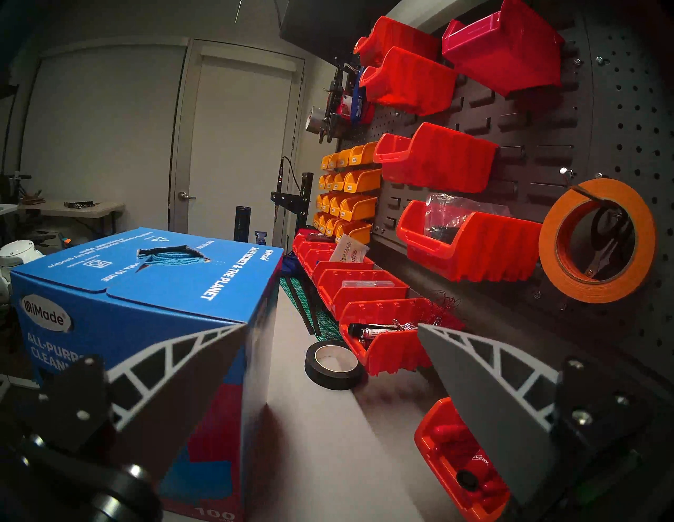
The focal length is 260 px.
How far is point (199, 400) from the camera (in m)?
0.076
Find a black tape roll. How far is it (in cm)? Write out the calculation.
Position in the image: (333, 367)
Endpoints: (314, 343), (349, 389)
Apparent size = sqrt((349 - 314)**2 + (389 - 343)**2) = 58 px
Physical size ~ 10.7 cm
Distance = focal length * physical size / apparent size = 260 * 10.7 / 58 = 48.0 cm
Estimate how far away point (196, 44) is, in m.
1.930
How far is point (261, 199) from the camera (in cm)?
252.6
